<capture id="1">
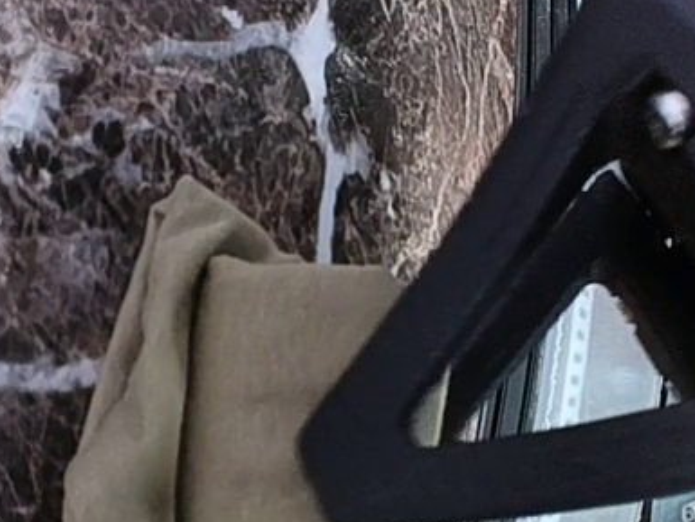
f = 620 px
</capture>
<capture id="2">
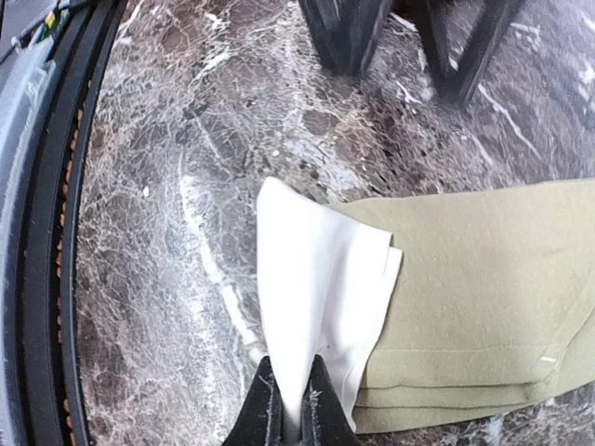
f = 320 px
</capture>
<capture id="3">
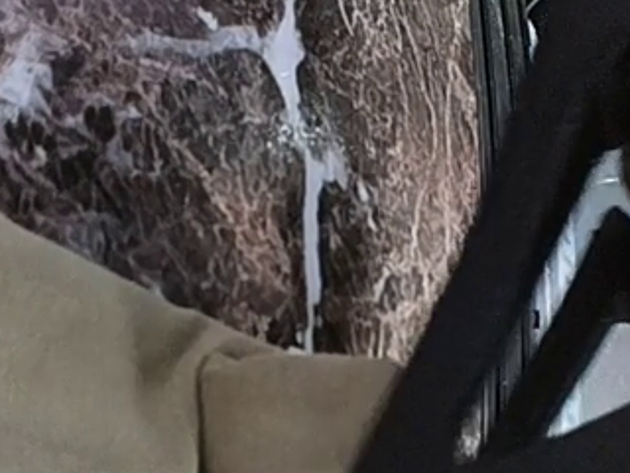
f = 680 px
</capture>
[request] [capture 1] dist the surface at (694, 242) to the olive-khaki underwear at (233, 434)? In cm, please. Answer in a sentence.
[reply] The distance is about 6.8 cm.
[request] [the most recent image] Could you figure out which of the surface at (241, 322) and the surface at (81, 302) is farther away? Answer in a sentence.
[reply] The surface at (241, 322) is further.
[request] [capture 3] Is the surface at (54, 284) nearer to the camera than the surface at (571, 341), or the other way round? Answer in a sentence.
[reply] The surface at (54, 284) is nearer the lens.
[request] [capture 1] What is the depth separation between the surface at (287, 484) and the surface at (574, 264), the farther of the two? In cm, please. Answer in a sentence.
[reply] That's about 3.0 cm.
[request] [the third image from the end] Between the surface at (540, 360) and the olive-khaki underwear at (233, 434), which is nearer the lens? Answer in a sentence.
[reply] The olive-khaki underwear at (233, 434) is nearer.
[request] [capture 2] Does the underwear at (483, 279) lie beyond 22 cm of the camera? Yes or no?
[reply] no
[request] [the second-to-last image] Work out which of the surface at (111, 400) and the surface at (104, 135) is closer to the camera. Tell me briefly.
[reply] Should be the surface at (111, 400).
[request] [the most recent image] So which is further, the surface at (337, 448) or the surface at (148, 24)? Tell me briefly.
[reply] Probably the surface at (148, 24).
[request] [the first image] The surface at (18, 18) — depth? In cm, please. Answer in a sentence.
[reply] Its depth is about 7.3 cm.
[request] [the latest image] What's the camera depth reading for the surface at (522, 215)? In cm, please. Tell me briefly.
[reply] Looks like 7.9 cm.
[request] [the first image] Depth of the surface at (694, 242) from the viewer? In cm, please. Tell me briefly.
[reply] About 7.1 cm.
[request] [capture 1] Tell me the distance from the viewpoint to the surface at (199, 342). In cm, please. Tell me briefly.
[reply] Maybe 9.0 cm.
